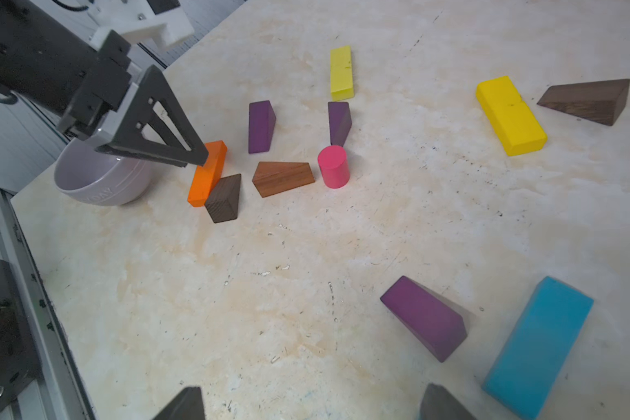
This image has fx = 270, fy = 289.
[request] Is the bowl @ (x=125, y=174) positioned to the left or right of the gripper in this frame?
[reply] left
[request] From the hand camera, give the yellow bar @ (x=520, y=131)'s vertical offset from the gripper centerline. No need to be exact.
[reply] up: 6 cm
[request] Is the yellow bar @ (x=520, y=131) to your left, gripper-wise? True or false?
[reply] false
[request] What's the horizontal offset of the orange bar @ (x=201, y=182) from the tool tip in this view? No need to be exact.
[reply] left: 14 cm
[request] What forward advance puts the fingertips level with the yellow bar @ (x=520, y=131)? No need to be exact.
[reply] 21 cm
